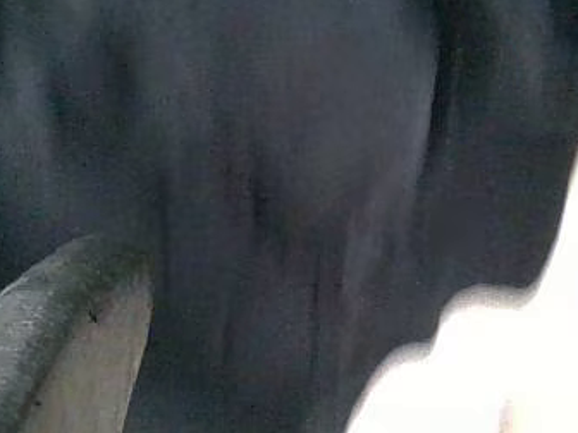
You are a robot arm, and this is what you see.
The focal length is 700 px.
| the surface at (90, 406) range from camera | 7.4 cm |
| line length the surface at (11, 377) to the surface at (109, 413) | 2.1 cm |
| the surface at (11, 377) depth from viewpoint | 6.3 cm |
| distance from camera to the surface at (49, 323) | 7.1 cm |
